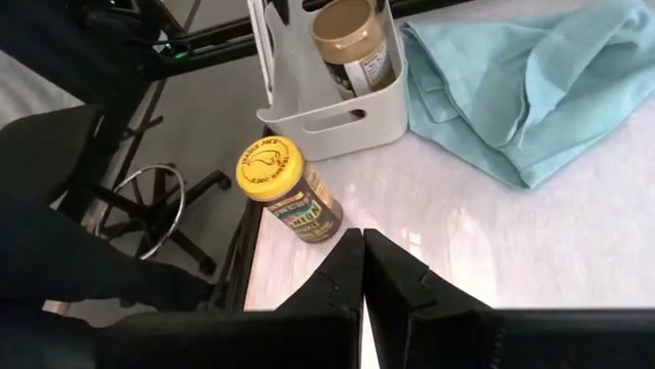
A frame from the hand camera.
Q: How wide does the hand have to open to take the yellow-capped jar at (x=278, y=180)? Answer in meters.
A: 0.045 m.
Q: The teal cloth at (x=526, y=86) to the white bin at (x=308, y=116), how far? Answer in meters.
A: 0.188 m.
